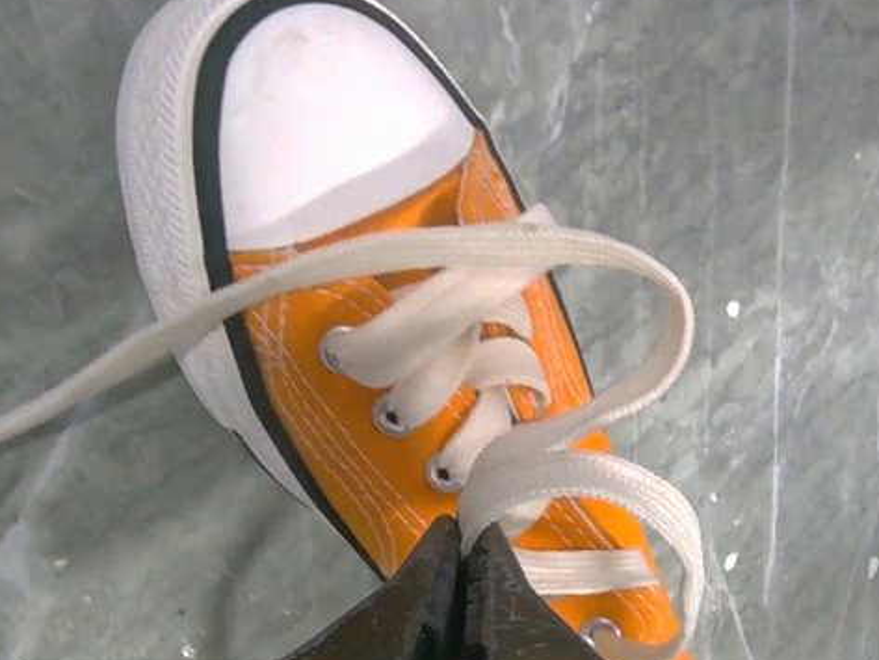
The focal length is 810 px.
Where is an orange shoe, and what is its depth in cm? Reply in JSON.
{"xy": [393, 382], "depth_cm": 15.2}
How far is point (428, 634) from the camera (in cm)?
9.1
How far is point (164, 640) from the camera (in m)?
0.185
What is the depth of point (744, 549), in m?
0.309
